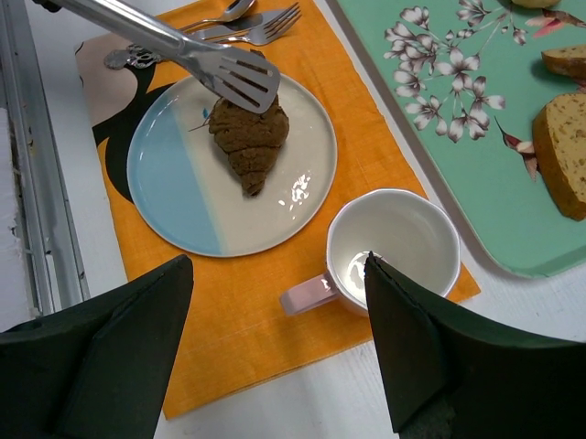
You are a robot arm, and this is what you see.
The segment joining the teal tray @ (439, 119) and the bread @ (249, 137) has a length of 19.8 cm.
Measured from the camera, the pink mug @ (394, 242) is 27.3 cm away.
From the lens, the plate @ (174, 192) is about 35.2 cm away.
